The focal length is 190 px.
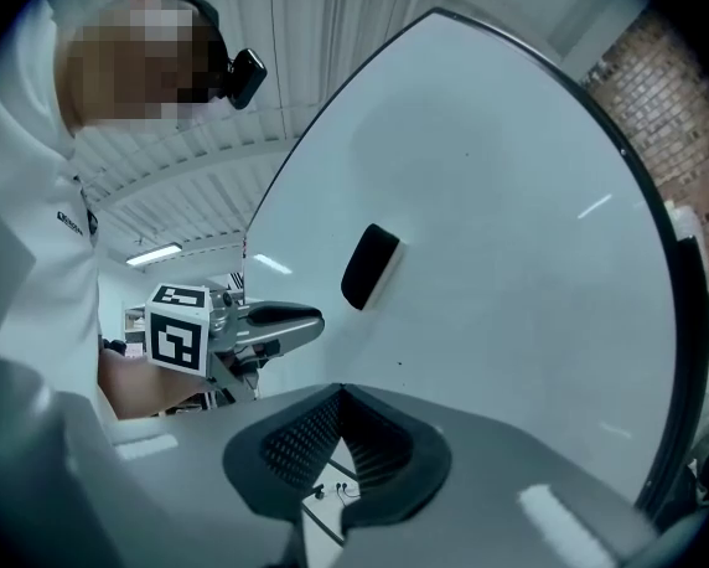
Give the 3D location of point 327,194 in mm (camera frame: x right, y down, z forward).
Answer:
(-55, -191, 373)

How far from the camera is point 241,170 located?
1.86m

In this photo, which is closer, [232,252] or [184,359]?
[184,359]

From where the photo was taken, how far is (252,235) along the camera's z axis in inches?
33.25

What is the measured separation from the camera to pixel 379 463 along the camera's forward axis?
2.60 inches

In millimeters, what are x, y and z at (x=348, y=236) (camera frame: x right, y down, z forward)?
(-9, -82, 317)

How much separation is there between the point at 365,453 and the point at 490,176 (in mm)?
263

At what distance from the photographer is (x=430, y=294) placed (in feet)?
0.69

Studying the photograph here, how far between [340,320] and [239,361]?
0.595 feet

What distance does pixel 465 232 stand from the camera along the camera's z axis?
185 millimetres

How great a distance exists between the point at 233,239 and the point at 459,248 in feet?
13.41

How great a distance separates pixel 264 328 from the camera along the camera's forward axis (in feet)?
0.61

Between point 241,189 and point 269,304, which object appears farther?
point 241,189

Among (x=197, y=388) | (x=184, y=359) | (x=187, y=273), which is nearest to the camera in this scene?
(x=184, y=359)

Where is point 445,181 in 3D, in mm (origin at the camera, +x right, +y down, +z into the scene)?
(110, -123, 200)

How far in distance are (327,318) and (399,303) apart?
0.16 metres

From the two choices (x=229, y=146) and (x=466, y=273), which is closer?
(x=466, y=273)

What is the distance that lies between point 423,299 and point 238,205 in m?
3.19

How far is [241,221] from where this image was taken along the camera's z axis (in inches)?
116.15

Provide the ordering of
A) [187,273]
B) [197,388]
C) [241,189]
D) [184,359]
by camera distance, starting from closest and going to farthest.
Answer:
[184,359], [197,388], [241,189], [187,273]

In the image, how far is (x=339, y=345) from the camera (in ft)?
1.06

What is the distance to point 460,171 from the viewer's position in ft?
0.61

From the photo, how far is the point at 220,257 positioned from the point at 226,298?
4.20 m
